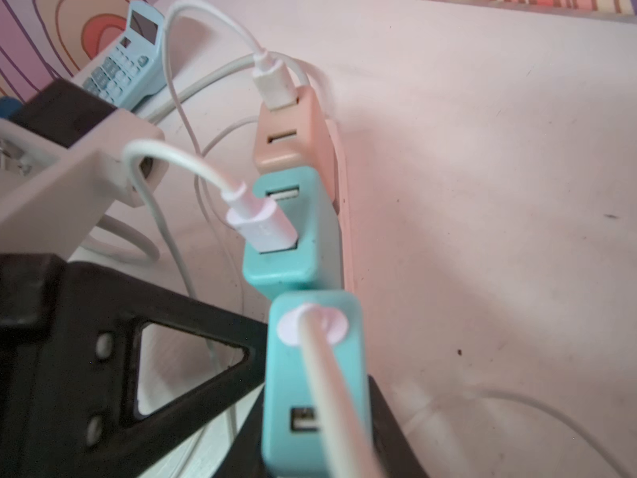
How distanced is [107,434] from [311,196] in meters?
0.10

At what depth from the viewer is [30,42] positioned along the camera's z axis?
1.335ft

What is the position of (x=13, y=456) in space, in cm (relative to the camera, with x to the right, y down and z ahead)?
(-7.8, 5.2, 6.9)

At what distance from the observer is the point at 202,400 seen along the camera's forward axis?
96 mm

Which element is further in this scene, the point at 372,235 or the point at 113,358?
the point at 372,235

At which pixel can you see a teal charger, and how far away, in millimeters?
[284, 372], 70 millimeters

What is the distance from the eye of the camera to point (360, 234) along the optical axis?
6.30 inches

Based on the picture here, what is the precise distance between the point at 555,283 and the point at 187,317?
0.16m

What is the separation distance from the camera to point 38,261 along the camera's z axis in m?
0.08

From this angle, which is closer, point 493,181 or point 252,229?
point 252,229

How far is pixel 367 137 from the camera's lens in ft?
0.62

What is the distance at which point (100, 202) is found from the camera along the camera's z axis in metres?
0.13

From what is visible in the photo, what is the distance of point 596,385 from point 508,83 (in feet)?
0.54

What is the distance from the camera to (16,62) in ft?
1.33

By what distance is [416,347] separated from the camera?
0.416 feet

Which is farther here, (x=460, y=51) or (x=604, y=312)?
(x=460, y=51)

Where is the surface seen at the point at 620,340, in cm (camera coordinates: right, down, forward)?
(12.2, 3.8, 10.6)

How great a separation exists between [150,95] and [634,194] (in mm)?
419
